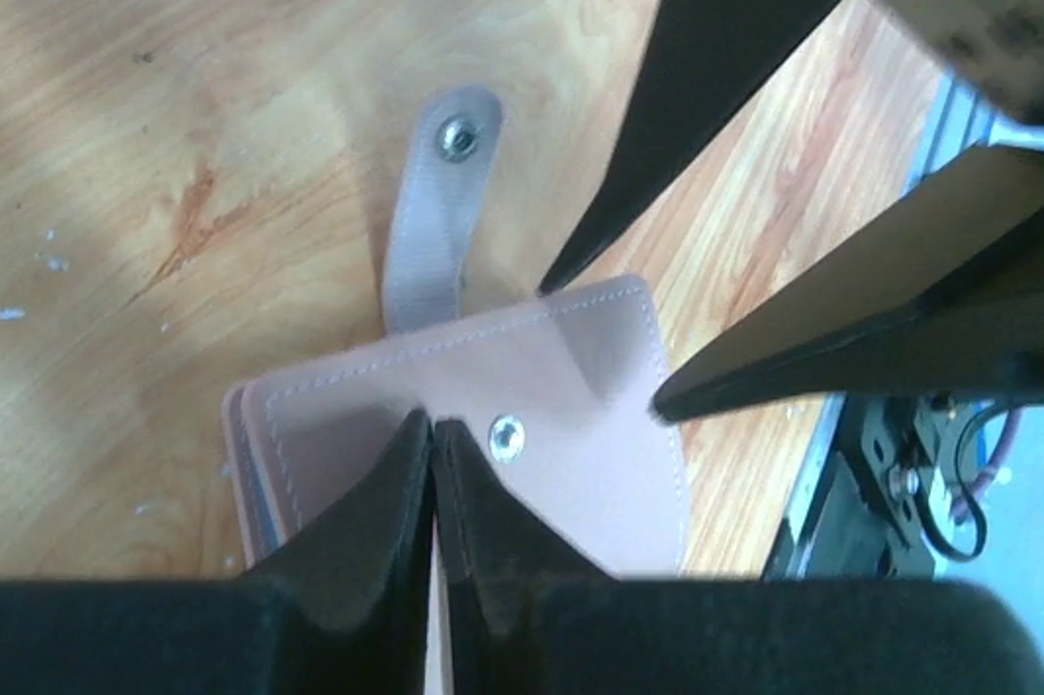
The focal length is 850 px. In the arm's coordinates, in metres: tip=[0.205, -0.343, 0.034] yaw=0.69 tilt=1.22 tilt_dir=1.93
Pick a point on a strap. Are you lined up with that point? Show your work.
Strap: pixel (455, 136)
Where the gripper would land if lowered vertically: (434, 424)
Gap right in the image ≈ 0.011 m
Gap up in the image ≈ 0.060 m
Image right, in the arm's axes = (cos(yaw), sin(yaw)) = (cos(0.69), sin(0.69)) = (0.771, 0.637)
Image up, in the arm's axes = (-sin(yaw), cos(yaw)) = (-0.637, 0.771)
Move = gap right · image right + gap up · image up = 0.011 · (0.771, 0.637) + 0.060 · (-0.637, 0.771) = (-0.030, 0.053) m
Target = tip + move = (0.205, -0.343) + (-0.030, 0.053) = (0.175, -0.290) m
Distance to move = √((-0.030)² + 0.053²) = 0.061 m
Lined up (within 0.02 m)? 0.061 ≥ 0.02, so no
